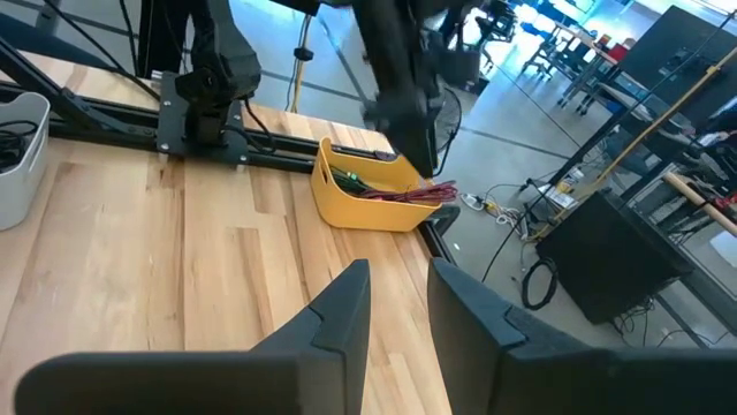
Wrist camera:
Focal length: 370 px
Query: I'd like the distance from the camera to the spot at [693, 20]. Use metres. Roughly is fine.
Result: 2.16 metres
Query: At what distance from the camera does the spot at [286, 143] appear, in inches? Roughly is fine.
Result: 25 inches
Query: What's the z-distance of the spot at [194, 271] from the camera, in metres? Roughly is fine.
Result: 0.42 metres
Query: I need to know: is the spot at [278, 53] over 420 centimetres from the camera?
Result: no
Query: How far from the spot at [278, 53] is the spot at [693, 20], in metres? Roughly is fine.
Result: 2.69 metres
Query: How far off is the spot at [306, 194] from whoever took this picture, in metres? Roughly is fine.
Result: 0.60 metres
